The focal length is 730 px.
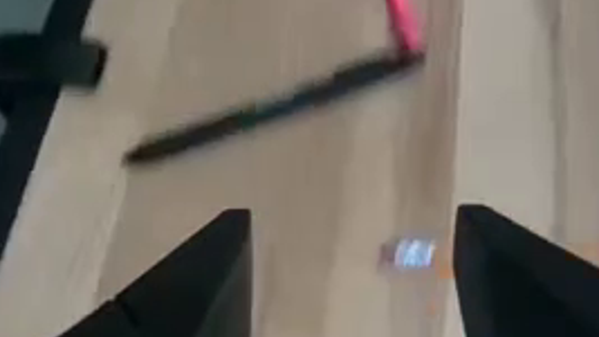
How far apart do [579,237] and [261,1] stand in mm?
181

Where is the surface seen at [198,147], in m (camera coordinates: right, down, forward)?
(-0.045, -0.010, 0.322)

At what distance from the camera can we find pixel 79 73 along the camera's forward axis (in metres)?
0.333

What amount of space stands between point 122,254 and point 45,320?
0.039 meters

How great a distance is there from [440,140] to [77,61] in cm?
17.1

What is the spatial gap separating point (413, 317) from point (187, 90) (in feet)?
0.466

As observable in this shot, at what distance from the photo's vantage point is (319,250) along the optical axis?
0.987 feet

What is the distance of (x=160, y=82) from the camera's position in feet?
1.104

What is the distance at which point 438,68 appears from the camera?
13.24 inches

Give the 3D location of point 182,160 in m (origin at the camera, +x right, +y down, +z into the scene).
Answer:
(-0.052, -0.004, 0.320)

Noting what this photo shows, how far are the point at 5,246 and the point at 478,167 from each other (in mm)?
204

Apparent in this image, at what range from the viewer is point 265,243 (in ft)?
0.994

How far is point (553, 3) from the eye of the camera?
0.350 meters

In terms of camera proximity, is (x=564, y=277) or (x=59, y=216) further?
(x=59, y=216)

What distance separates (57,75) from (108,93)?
0.025m

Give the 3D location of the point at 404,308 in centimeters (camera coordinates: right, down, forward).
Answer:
(4.1, 5.4, 29.0)

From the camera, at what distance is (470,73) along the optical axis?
334 millimetres

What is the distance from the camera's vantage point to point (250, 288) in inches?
3.79

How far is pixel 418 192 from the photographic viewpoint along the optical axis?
0.311 meters
